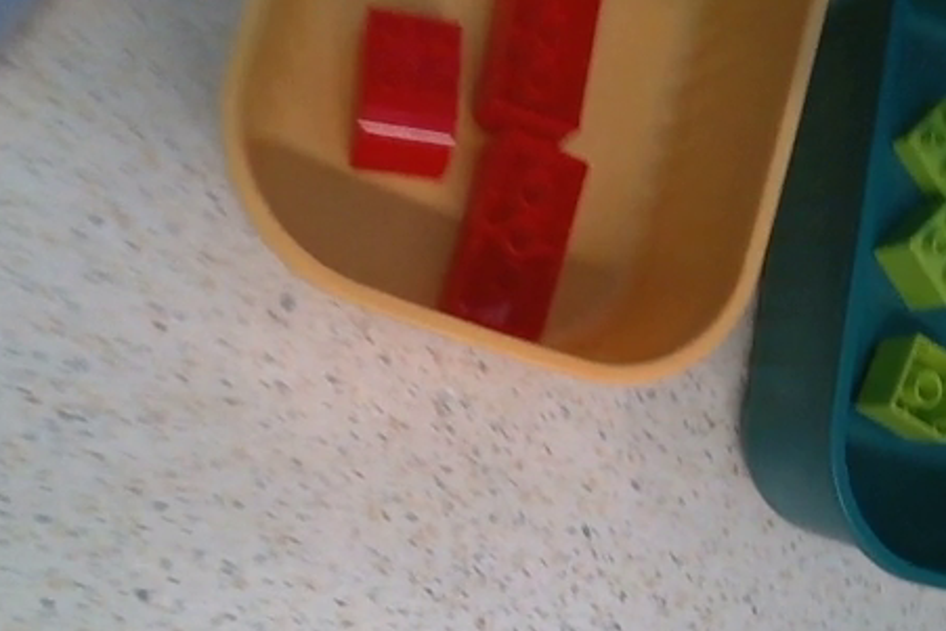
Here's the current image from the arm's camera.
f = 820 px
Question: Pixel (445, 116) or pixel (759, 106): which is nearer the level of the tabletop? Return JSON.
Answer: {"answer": "pixel (445, 116)"}

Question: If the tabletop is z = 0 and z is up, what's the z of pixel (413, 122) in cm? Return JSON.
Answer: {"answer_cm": 2.3}

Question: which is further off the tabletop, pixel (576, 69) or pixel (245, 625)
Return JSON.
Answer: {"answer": "pixel (576, 69)"}

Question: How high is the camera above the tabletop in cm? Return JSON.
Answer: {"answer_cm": 27.5}

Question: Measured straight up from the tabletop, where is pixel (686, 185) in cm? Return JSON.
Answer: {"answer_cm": 3.0}

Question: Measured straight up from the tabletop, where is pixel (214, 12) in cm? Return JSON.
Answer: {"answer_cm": 0.0}

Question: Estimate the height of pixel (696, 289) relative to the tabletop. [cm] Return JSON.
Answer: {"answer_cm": 5.0}

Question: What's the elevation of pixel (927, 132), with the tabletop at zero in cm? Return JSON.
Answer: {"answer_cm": 1.7}

